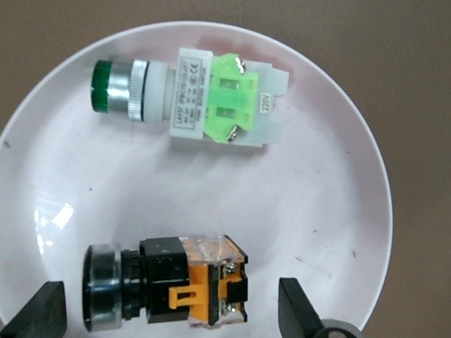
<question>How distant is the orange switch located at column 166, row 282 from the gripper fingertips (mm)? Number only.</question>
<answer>24</answer>
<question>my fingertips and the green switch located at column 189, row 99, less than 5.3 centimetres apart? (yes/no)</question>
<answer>no</answer>
